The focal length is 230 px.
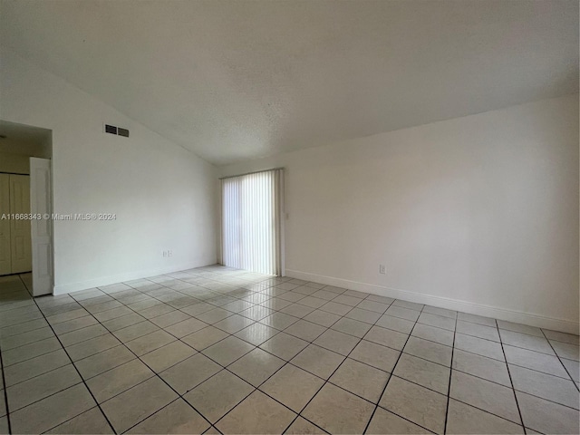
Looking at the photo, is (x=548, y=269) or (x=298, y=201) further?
(x=298, y=201)

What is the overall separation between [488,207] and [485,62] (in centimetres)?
156

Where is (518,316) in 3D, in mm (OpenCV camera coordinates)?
(2624, 1138, 2668)

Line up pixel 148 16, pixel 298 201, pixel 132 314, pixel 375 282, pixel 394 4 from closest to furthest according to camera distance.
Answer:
pixel 394 4
pixel 148 16
pixel 132 314
pixel 375 282
pixel 298 201

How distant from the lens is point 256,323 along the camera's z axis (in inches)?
107

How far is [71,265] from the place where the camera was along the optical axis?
3.84 m

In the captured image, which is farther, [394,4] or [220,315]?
[220,315]

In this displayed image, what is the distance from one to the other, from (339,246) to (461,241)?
1.71m

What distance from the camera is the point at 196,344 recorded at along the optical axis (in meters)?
2.27

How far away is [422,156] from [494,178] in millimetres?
831

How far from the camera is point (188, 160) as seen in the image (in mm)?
5402

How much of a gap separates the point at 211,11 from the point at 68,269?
14.2ft

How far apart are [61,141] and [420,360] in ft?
18.5

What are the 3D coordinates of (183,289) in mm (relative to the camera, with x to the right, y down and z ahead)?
(-1821, 1232, 3979)

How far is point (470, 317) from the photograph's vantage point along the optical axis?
2828mm

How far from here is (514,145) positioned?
2.66 m

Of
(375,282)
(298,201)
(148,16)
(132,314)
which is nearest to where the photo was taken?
(148,16)

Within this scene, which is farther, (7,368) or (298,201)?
(298,201)

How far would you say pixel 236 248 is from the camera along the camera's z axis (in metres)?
5.62

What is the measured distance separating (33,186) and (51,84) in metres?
1.60

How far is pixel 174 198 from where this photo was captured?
17.0 ft

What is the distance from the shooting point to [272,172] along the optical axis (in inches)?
190

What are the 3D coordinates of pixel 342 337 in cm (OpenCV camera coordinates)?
(53, 123, 239)
